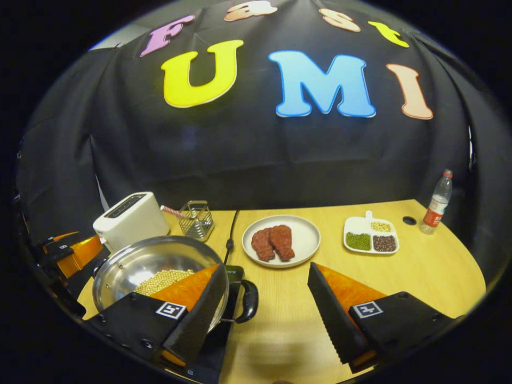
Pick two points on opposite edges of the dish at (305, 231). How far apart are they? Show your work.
Actual span ≈ 20.5 cm
Edges: (242, 241), (320, 241)
Span in the image = 320 − 242 = 78 px
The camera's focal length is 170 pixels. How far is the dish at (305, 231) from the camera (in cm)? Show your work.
Depth = focal length × actual span ÷ span in the image = 170 × 20.5 ÷ 78 = 44.7 cm
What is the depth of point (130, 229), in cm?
31.5
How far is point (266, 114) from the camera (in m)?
0.501
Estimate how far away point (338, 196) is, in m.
0.605
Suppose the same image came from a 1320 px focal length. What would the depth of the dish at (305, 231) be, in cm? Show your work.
Depth = focal length × actual span ÷ span in the image = 1320 × 20.5 ÷ 78 = 346.9 cm
